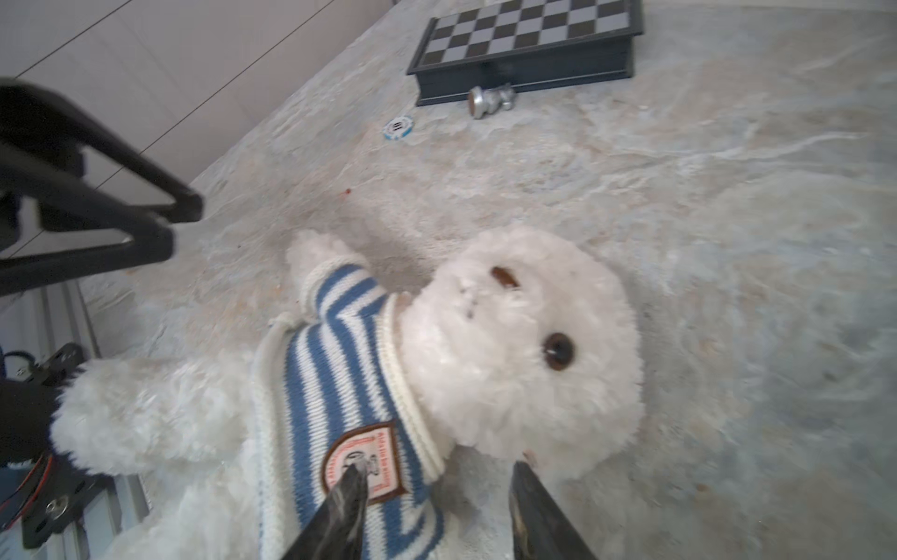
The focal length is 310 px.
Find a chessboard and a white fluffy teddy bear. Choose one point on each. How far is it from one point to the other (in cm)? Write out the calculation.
Chessboard: at (524, 43), depth ≈ 34.3 cm
White fluffy teddy bear: at (500, 364), depth ≈ 13.5 cm
Difference in the image plane ≈ 29.7 cm
Depth difference = 34.3 - 13.5 = 20.8 cm
Total distance = sqrt(difference in the image plane^2 + depth difference^2) = sqrt(29.7^2 + 20.8^2) = 36.3 cm
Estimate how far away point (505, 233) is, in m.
0.183
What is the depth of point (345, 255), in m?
0.194
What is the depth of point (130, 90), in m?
0.456
